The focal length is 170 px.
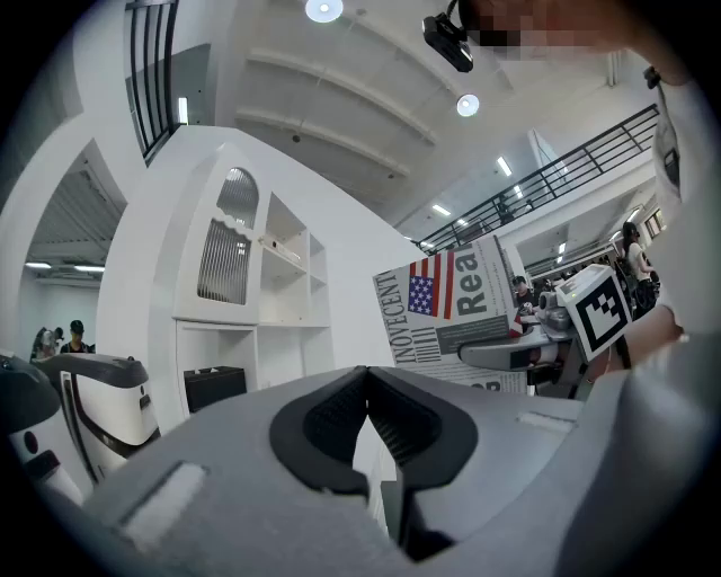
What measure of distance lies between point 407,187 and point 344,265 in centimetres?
453.2

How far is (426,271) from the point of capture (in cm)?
21.3

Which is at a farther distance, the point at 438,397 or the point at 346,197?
the point at 346,197

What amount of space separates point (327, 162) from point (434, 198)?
3.460 m

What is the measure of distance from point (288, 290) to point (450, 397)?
1051 millimetres

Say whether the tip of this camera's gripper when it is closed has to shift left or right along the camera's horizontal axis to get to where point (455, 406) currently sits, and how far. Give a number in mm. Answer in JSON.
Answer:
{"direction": "right", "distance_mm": 32}

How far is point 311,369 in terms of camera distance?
1.182m

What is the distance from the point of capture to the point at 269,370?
97.3 centimetres

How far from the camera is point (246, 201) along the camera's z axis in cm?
54.4

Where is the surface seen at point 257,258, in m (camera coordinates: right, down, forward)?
(-0.398, -0.104, 0.580)

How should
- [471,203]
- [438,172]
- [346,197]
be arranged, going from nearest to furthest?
[346,197], [438,172], [471,203]

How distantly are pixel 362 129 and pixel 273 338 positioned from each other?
4.605m

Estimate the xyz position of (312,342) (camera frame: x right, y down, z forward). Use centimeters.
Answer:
(-37.8, 42.4, 122.1)

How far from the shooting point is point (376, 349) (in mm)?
1489

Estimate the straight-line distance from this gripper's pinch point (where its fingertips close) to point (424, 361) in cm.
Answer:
14.1

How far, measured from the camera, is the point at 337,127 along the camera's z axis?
3.087 meters

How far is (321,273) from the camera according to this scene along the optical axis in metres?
1.303

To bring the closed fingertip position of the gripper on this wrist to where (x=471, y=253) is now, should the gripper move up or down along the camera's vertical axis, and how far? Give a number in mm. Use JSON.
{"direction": "up", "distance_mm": 93}

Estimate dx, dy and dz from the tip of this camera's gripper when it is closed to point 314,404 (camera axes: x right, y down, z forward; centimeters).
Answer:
(-2.9, -0.1, -4.5)

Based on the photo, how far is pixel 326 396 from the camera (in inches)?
2.82

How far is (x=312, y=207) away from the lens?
1591mm

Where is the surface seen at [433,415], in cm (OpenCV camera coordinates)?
(2.9, 5.3, 5.7)

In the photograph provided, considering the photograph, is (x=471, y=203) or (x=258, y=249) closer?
(x=258, y=249)

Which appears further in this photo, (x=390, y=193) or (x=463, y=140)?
(x=390, y=193)

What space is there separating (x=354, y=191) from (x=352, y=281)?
4.298m

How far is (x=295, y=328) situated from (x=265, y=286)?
47.5 cm

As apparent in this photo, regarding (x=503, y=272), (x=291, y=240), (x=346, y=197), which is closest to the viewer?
(x=503, y=272)
